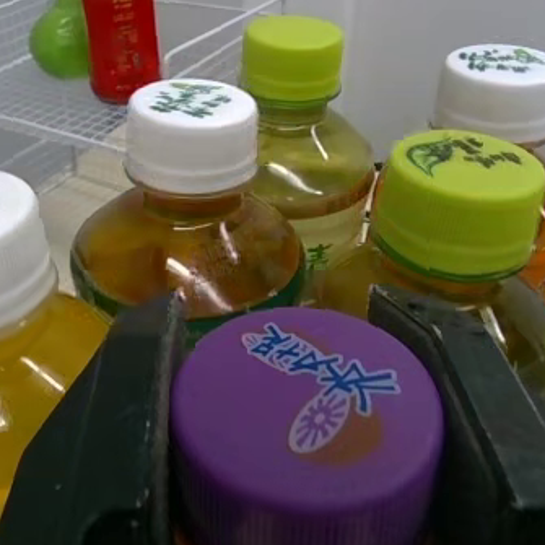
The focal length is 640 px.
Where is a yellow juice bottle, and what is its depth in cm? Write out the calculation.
Location: (191, 235)
Edges: (74, 244), (247, 188)
Apparent size = sqrt((247 - 74)**2 + (244 - 188)**2) = 182 px
Real size ~ 4.7 cm
Distance = focal length * real size / apparent size = 640 * 4.7 / 182 = 16.5 cm
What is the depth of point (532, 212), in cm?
12.1
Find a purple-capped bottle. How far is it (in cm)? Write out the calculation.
Location: (306, 414)
Edges: (176, 470), (436, 470)
Apparent size = 436 - 176 = 260 px
Real size ~ 2.6 cm
Distance = focal length * real size / apparent size = 640 * 2.6 / 260 = 6.4 cm
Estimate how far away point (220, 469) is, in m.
0.064
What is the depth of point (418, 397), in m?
0.069
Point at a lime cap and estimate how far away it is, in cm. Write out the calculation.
Location: (461, 194)
Edges: (381, 187), (537, 223)
Apparent size = sqrt((537 - 381)**2 + (223 - 187)**2) = 160 px
Real size ~ 3.0 cm
Distance = focal length * real size / apparent size = 640 * 3.0 / 160 = 12.0 cm
